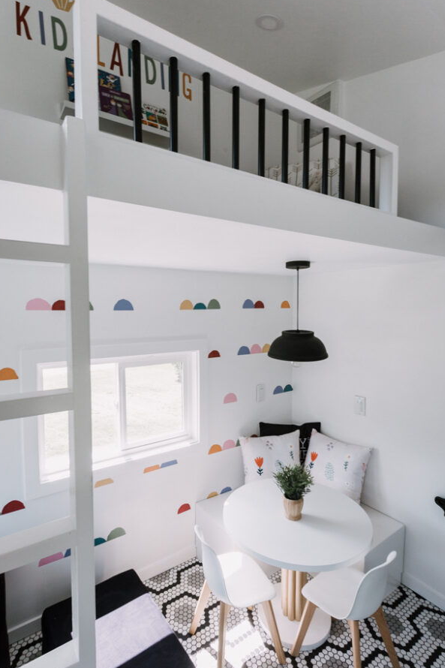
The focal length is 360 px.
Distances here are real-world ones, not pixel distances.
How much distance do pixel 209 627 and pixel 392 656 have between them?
0.98 metres

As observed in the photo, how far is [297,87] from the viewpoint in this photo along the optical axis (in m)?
2.71

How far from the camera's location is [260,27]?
203cm

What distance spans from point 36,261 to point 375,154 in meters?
1.82

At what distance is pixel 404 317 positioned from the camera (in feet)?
8.17

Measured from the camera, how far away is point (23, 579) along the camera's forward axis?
205 cm

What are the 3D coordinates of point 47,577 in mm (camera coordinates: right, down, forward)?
(-1030, 1429, 2139)

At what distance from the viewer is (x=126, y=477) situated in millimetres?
2409

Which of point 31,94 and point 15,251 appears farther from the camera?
point 31,94

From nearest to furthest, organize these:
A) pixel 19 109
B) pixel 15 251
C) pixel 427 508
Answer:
pixel 15 251
pixel 19 109
pixel 427 508

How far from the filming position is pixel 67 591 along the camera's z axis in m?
2.22

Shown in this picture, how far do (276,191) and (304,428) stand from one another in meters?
2.32

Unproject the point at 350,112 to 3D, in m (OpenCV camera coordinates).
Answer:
(0.93, -1.62, 2.62)

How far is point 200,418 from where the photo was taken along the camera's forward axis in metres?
2.72

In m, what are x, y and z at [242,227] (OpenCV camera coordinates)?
(0.07, -0.35, 1.18)

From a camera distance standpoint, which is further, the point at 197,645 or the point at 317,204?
the point at 197,645

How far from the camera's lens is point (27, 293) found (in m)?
1.93

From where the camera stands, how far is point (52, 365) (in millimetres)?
2053

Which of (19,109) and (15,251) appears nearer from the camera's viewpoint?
(15,251)

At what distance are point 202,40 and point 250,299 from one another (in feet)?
5.70

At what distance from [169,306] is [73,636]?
1.91m

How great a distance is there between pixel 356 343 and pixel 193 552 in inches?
78.7

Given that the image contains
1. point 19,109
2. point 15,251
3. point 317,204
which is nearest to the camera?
point 15,251
